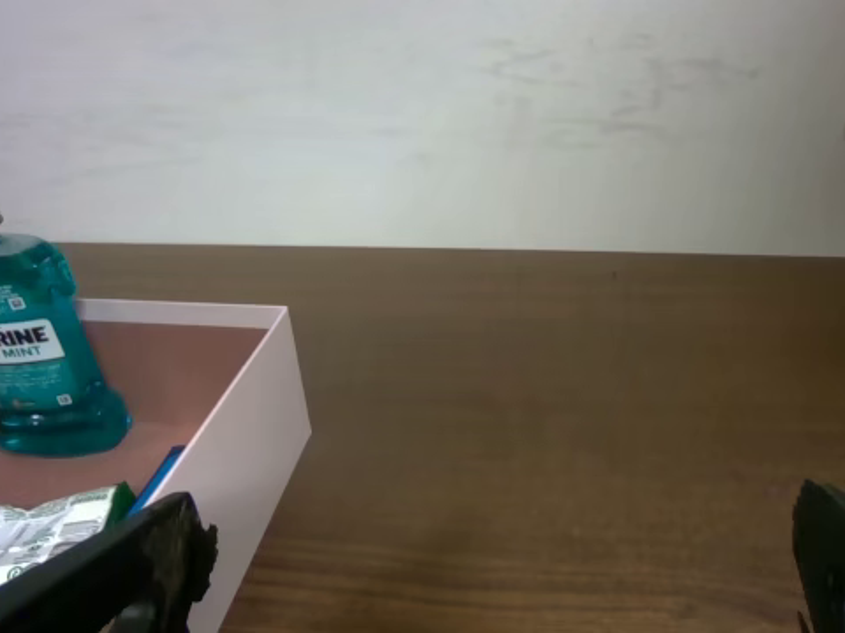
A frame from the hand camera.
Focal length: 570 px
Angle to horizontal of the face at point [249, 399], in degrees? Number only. 89
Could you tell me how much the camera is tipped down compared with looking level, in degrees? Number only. 30
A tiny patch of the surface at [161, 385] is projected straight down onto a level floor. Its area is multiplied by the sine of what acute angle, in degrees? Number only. 3
